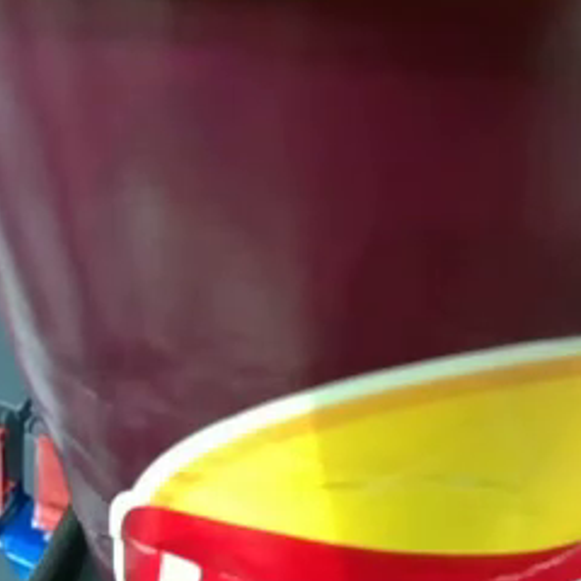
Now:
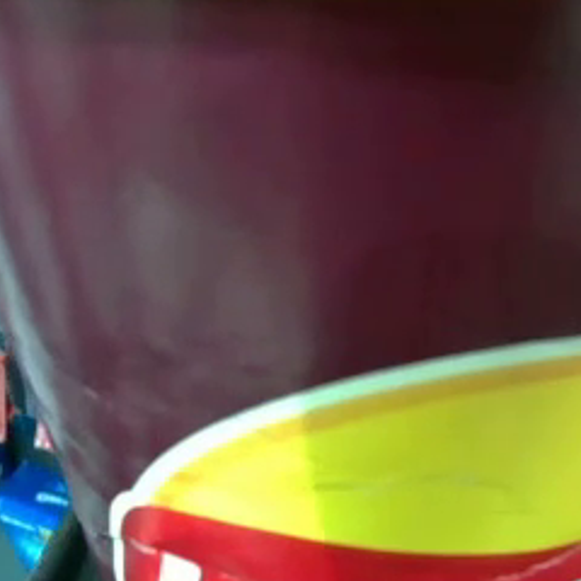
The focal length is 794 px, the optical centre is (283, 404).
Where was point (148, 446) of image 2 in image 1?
on the gripper
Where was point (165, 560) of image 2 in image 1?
on the gripper
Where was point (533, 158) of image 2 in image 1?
on the gripper
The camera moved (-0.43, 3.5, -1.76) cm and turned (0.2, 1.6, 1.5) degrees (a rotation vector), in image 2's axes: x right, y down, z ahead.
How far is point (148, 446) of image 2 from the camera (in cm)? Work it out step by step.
Same point in image 1: it moves with the camera, so can't triangulate
Estimated depth: about 5.5 cm
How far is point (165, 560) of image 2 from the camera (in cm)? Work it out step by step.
Same point in image 1: it moves with the camera, so can't triangulate
Estimated depth: about 6.1 cm
